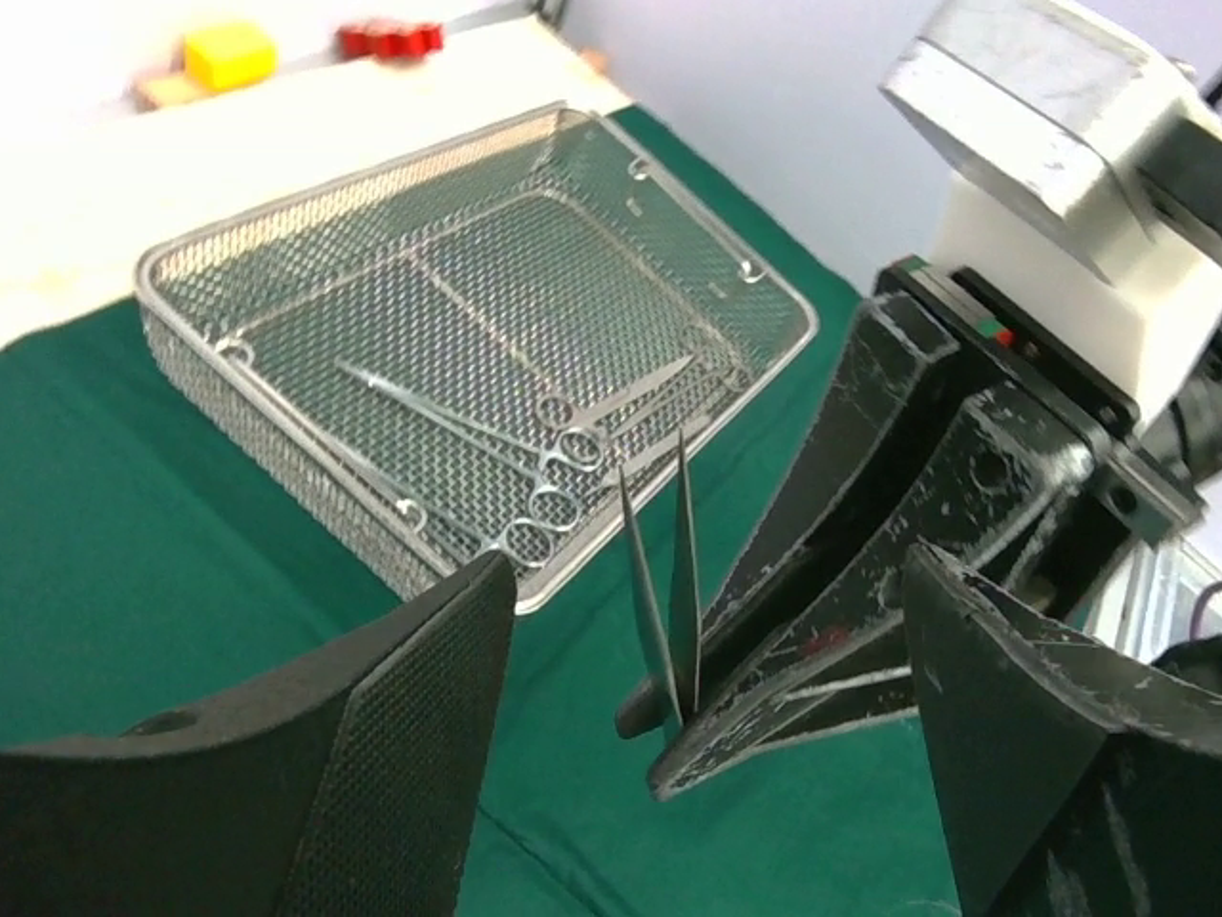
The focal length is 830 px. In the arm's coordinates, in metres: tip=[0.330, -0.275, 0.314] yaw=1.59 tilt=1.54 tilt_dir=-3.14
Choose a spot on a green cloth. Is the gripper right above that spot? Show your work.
Green cloth: pixel (113, 574)
Where the gripper would land: (426, 880)
Gap right in the image ≈ -0.161 m
Gap up in the image ≈ 0.108 m
Image right, in the arm's axes = (cos(yaw), sin(yaw)) = (cos(1.59), sin(1.59)) = (-0.019, 1.000)
Image up, in the arm's axes = (-sin(yaw), cos(yaw)) = (-1.000, -0.019)
Move = gap right × image right + gap up × image up = -0.161 × (-0.019, 1.000) + 0.108 × (-1.000, -0.019) = (-0.105, -0.163) m
Target = tip + move = (0.330, -0.275) + (-0.105, -0.163) = (0.225, -0.438) m
Length of the move = √((-0.105)² + (-0.163)²) = 0.194 m
Lined up (within 0.02 m)? 0.194 ≥ 0.02, so no
